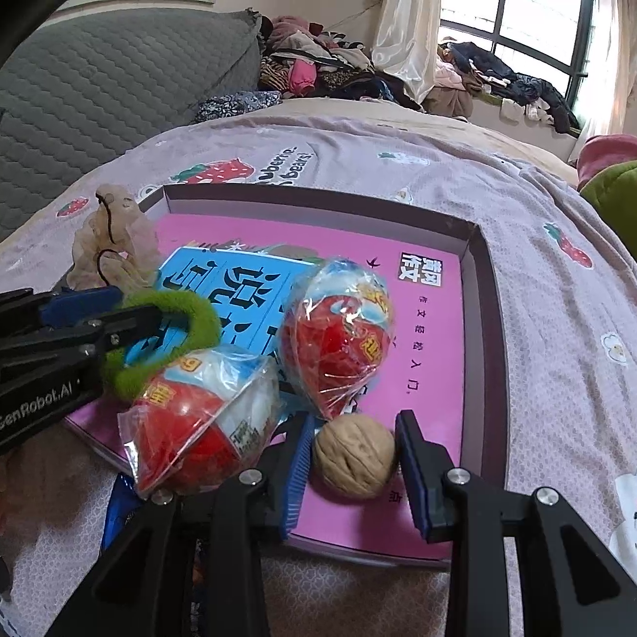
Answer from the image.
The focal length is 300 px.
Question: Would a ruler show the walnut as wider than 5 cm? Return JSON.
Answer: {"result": false}

